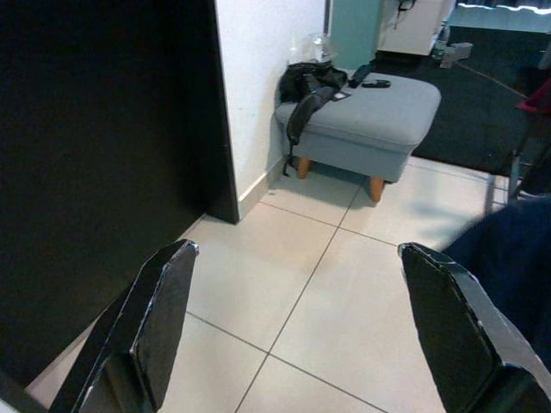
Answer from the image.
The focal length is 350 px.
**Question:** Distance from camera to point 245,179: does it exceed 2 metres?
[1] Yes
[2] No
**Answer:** 2

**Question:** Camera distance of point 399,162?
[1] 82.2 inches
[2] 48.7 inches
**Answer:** 2

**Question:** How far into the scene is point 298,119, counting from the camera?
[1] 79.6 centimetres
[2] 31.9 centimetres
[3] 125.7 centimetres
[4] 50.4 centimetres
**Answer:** 3

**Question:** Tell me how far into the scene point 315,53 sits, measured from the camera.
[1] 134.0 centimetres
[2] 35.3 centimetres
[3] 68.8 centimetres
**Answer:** 1

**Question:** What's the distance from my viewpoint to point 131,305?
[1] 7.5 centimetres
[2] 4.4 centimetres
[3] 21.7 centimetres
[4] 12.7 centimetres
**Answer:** 1

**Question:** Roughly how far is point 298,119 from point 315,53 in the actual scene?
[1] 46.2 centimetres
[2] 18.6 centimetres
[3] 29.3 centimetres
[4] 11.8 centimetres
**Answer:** 3

